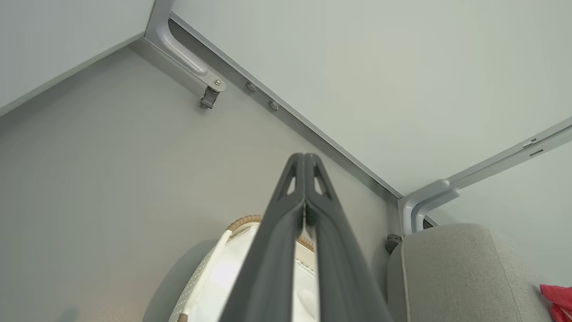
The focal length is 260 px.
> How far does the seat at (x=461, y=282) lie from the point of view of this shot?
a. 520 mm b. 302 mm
a
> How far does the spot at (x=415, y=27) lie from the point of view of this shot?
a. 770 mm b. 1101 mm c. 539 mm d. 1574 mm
c
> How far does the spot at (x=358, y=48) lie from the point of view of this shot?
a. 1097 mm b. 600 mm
b
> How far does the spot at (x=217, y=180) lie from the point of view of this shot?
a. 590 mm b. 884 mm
a
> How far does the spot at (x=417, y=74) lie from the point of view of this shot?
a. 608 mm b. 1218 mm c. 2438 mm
a
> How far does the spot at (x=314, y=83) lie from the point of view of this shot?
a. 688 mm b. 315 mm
a
